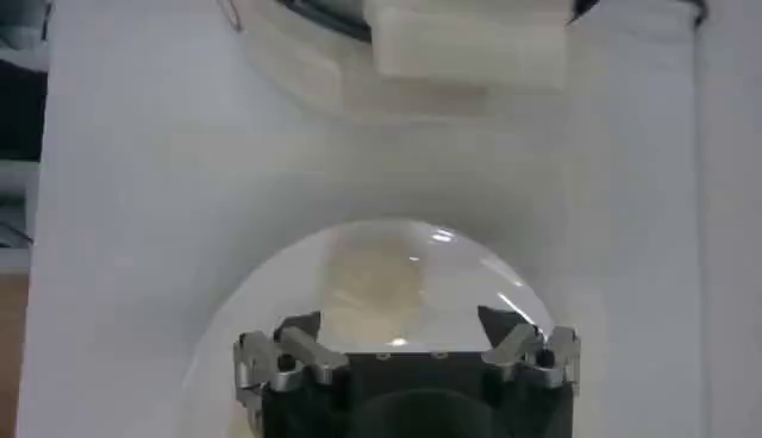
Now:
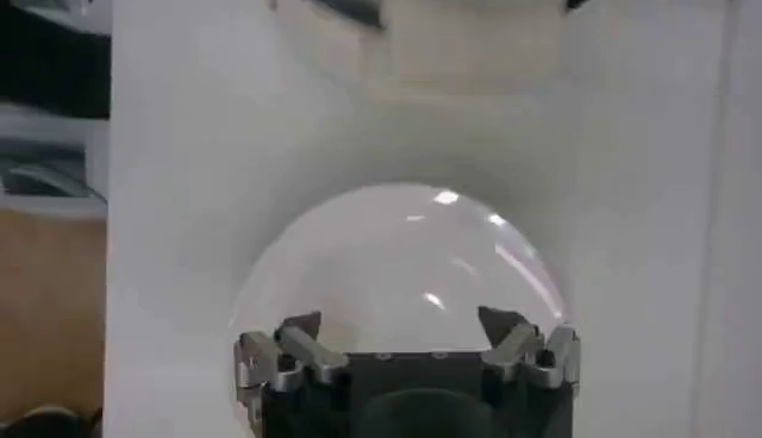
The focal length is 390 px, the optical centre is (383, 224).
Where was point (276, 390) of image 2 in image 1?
on the gripper
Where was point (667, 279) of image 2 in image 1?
[666, 316]
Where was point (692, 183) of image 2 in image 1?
[680, 215]
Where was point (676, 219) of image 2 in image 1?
[669, 252]
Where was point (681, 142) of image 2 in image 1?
[665, 173]
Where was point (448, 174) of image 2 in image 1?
[432, 209]
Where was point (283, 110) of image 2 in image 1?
[249, 140]
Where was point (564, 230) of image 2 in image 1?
[558, 267]
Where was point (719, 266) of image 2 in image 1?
[716, 299]
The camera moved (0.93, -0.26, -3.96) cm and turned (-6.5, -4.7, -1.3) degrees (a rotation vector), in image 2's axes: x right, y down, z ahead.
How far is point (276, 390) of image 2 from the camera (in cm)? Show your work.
Match in image 1: it moves with the camera, so can't triangulate
Depth by eye ≈ 12.0 cm
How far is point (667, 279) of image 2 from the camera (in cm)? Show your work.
Match in image 1: (666, 316)
Lens distortion: small
Without the rotation = (666, 316) rotated by (6.5, 4.7, 1.3) degrees = (709, 282)
Shift in x = 709 - 667 = 42 px
Pixels from centre = 709 - 383 = 326 px
Depth = (focal length · move right - pixels from centre · move ahead) / shift = (390 · 0.93 - 326 · (-3.96)) / 42 = (362.7 - (-1290.96)) / 42 = 1653.66 / 42 = 39.4 cm
